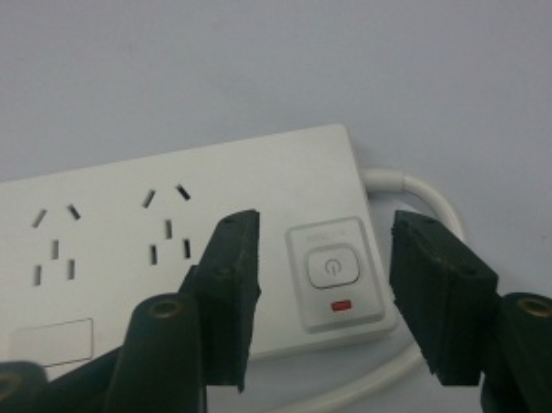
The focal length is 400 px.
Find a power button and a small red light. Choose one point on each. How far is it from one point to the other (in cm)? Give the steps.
Power button: at (331, 262), depth ≈ 14.3 cm
Small red light: at (342, 306), depth ≈ 13.7 cm
Gap in the image plane ≈ 1.5 cm
Depth gap = 14.3 − 13.7 = 0.6 cm
Distance = √(gap in the image plane² + depth gap²) = √(1.5² + 0.6²) = 1.6 cm
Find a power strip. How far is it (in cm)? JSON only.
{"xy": [39, 253], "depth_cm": 15.2}
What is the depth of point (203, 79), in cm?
20.9
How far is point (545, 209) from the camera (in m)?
0.174
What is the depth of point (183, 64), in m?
0.214
